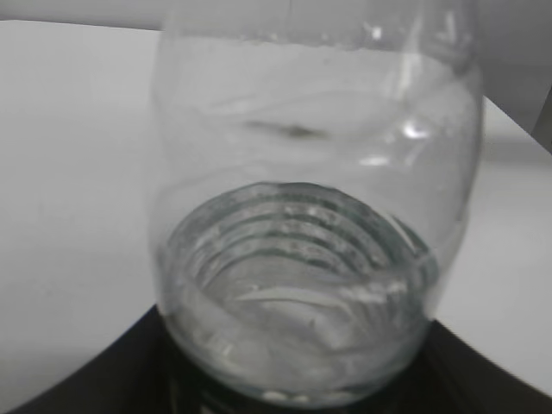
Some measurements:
* **camera depth of point 484,297:** 18.6cm
* **point 534,40 z distance from camera:** 50.6cm
* **Distance (point 65,309, point 502,234):** 21.1cm
* **point 65,309/point 520,21 farther from lens:** point 520,21
* **point 524,239 distance from viewpoint:** 22.4cm
* **distance between point 484,297 and point 534,40:** 44.7cm
